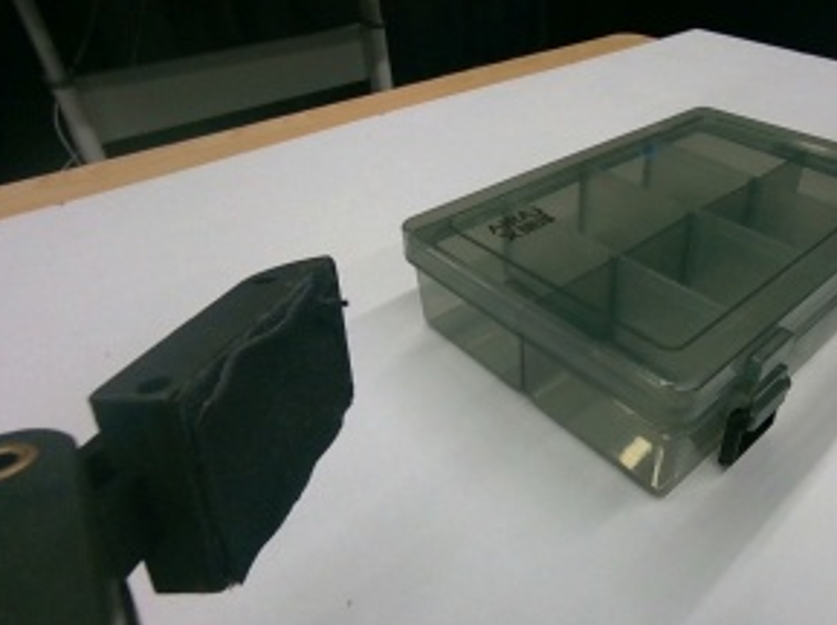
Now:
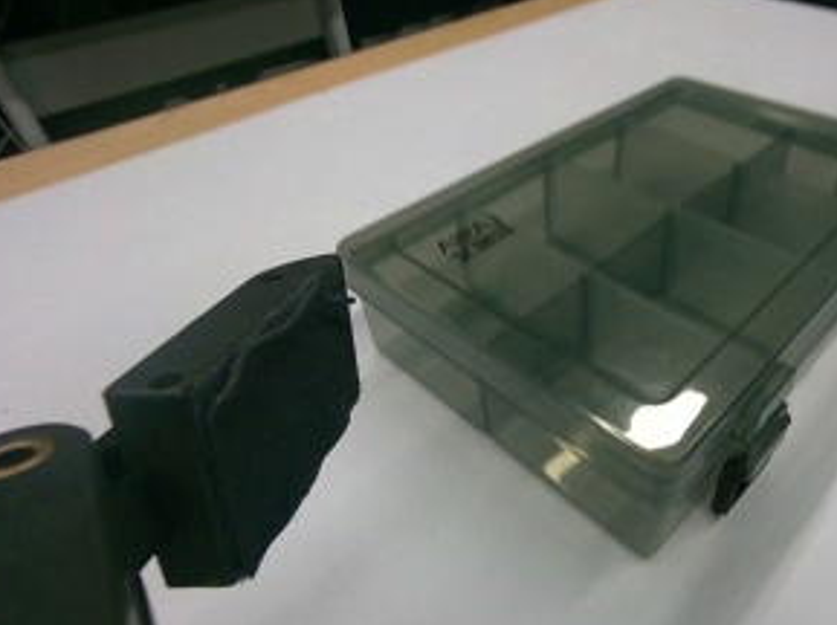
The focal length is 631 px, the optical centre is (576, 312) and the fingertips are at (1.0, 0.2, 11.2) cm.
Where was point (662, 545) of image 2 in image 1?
[674, 487]
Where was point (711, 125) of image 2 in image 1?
[730, 148]
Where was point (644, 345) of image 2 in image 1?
[662, 310]
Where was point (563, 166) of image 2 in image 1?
[597, 174]
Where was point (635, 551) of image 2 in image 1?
[649, 490]
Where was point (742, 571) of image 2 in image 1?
[744, 512]
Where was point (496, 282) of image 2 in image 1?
[538, 258]
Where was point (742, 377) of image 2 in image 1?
[746, 335]
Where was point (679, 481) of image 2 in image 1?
[691, 412]
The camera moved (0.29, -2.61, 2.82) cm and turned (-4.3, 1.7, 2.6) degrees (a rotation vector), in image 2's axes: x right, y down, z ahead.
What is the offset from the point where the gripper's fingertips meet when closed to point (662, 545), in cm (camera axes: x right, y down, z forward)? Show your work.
Same point in image 1: (674, 487)
Lens distortion: small
Without the rotation = (674, 487) rotated by (4.3, -1.7, -2.6) degrees = (660, 432)
Disparity in y = 432 - 545 = -113 px
Pixels from centre = 432 - 312 = 120 px
Depth = (focal length * move down - pixels from centre * move ahead) / disparity = (631 * (-2.61) - 120 * 2.82) / (-113) = (-1646.91 - 338.4) / (-113) = -1985.31 / (-113) = 17.6 cm
Right of the camera = (x - centre x) * depth / focal length = (662 - 576) * 17.6 / 631 = 2.4 cm
Down from the camera = (y - centre y) * depth / focal length = (545 - 312) * 17.6 / 631 = 6.5 cm
From the fingertips = (right, down, depth) - fingertips = (2.4, 6.5, 17.6) - (1.0, 0.2, 11.2) = (1.4, 6.3, 6.4) cm
Between the fingers? no
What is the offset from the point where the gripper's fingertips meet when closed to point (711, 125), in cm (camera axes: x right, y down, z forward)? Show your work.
Same point in image 1: (730, 148)
Lens distortion: small
Without the rotation = (730, 148) rotated by (4.3, -1.7, -2.6) degrees = (705, 91)
Disparity in y = 91 - 125 = -34 px
Pixels from centre = 91 - 312 = -221 px
Depth = (focal length * move down - pixels from centre * move ahead) / disparity = (631 * (-2.61) - (-221) * 2.82) / (-34) = (-1646.91 - (-623.22)) / (-34) = -1023.69 / (-34) = 30.1 cm
Right of the camera = (x - centre x) * depth / focal length = (711 - 576) * 30.1 / 631 = 6.4 cm
Down from the camera = (y - centre y) * depth / focal length = (125 - 312) * 30.1 / 631 = -8.9 cm
From the fingertips = (right, down, depth) - fingertips = (6.4, -8.9, 30.1) - (1.0, 0.2, 11.2) = (5.4, -9.1, 18.9) cm
Between the fingers? no
